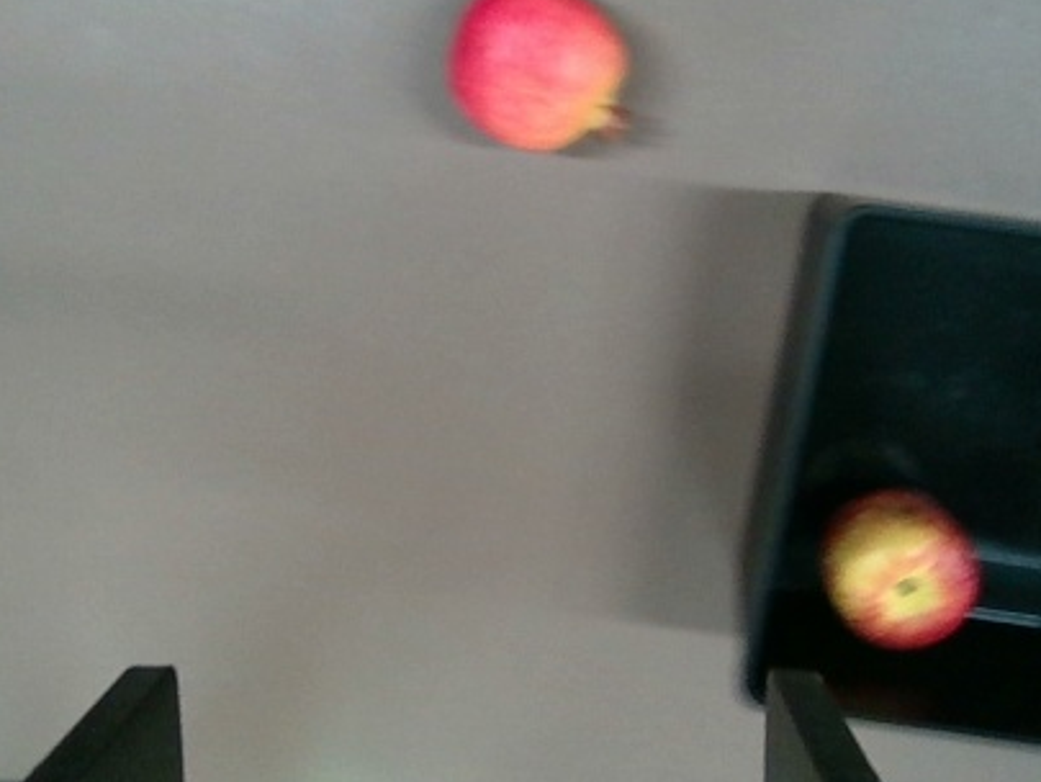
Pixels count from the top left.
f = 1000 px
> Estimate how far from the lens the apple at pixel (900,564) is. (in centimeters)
48.0 cm
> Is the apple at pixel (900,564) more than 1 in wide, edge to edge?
Yes
